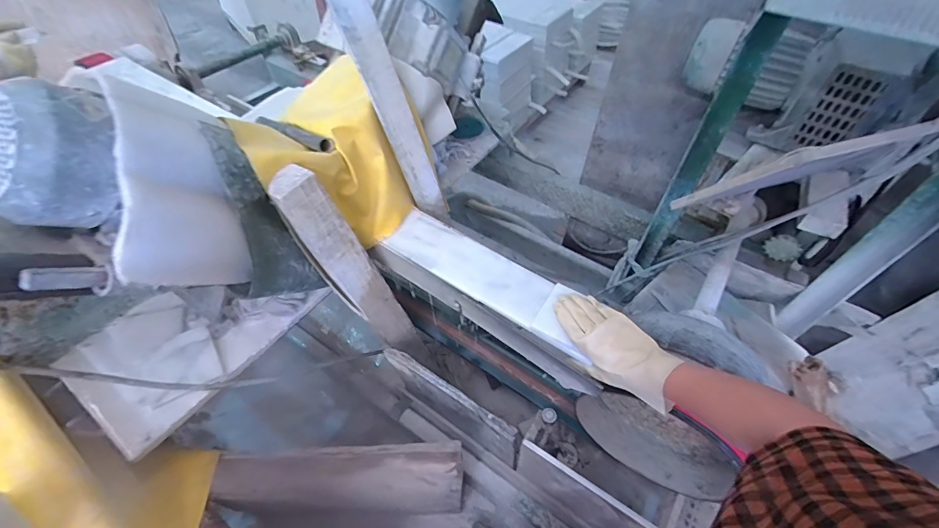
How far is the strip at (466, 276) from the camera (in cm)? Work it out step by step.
Edges: (399, 227), (542, 307)
Actual size ≈ 29.1 cm
Apparent size = √((542 - 399)² + (307 - 227)²) = 164 px
Focal length ≈ 410 px
Depth = focal length × actual size / apparent size = 410 × 29.1 / 164 = 72.8 cm
